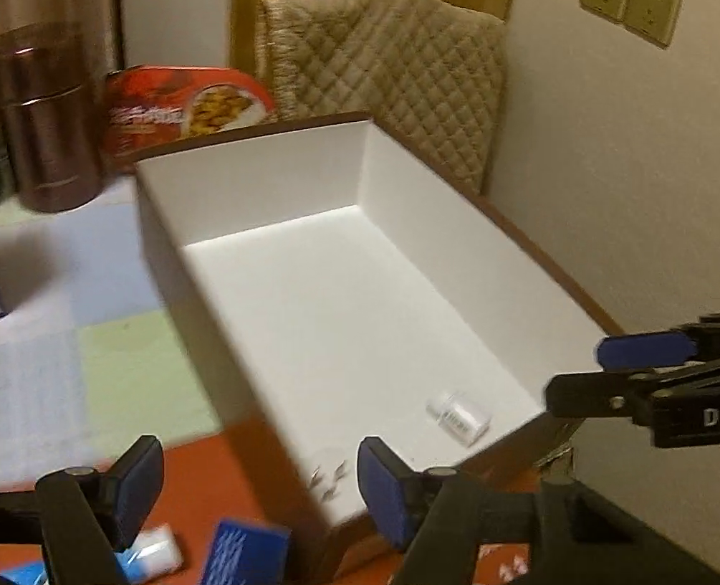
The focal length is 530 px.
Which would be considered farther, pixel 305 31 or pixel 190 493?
pixel 305 31

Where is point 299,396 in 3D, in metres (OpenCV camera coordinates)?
(-0.045, 0.079, 0.400)

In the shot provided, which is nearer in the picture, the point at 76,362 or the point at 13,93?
the point at 76,362

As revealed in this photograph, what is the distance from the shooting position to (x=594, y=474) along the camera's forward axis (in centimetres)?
94.3

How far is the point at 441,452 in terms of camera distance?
0.386 metres

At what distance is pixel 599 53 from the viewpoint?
72.0 cm

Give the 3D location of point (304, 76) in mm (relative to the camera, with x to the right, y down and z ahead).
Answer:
(-64, -278, 647)

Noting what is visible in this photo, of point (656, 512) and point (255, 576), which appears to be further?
point (656, 512)

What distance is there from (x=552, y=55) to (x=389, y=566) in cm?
80.8

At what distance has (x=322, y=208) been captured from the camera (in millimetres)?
565

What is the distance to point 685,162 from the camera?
2.156 feet

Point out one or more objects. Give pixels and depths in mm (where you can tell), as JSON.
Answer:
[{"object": "blue carton", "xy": [243, 555], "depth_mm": 243}, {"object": "bottle", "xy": [456, 415], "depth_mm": 398}, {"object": "plug", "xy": [328, 480]}, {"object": "tube", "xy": [150, 553], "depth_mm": 266}, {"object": "red mat", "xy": [205, 493], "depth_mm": 330}]

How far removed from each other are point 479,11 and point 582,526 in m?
0.896

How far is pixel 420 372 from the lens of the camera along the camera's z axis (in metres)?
0.438

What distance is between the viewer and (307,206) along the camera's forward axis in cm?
55.1

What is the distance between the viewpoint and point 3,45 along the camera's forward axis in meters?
0.399

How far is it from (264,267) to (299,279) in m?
0.035

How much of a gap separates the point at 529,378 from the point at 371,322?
146 mm
